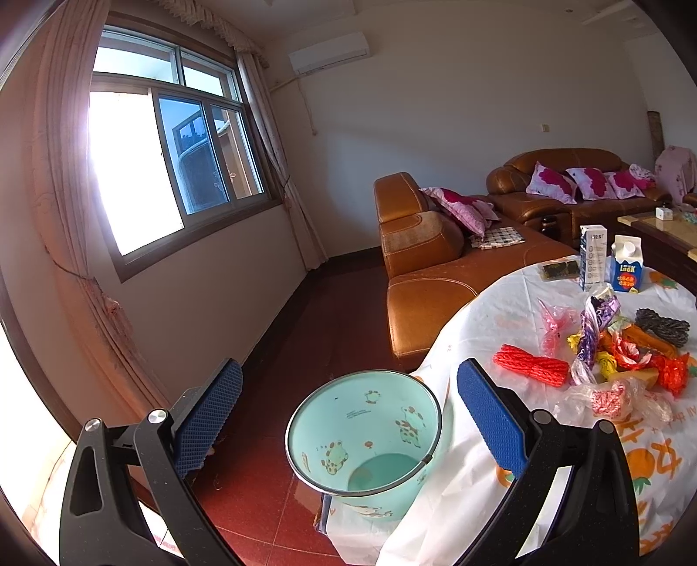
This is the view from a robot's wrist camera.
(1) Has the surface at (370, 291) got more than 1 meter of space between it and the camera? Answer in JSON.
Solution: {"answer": true}
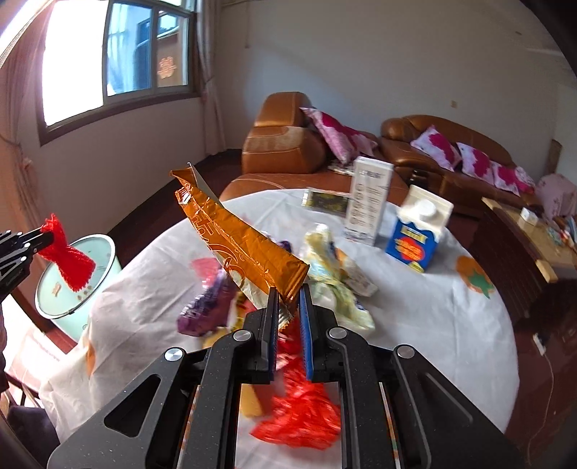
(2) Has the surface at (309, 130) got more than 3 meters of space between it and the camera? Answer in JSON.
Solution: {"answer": false}
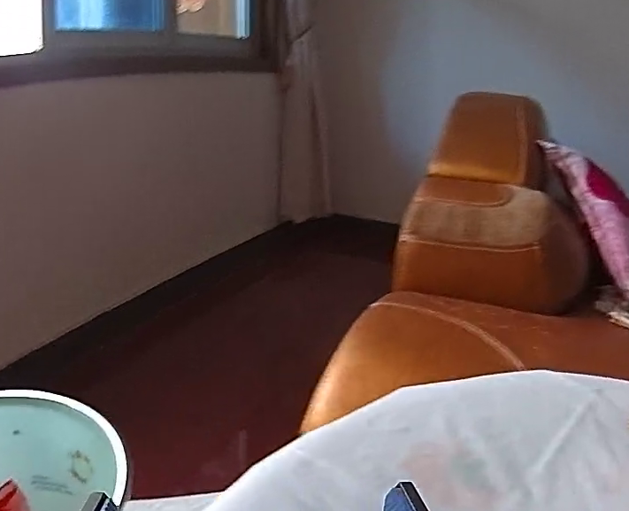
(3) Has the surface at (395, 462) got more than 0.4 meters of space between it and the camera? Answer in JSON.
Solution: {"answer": false}
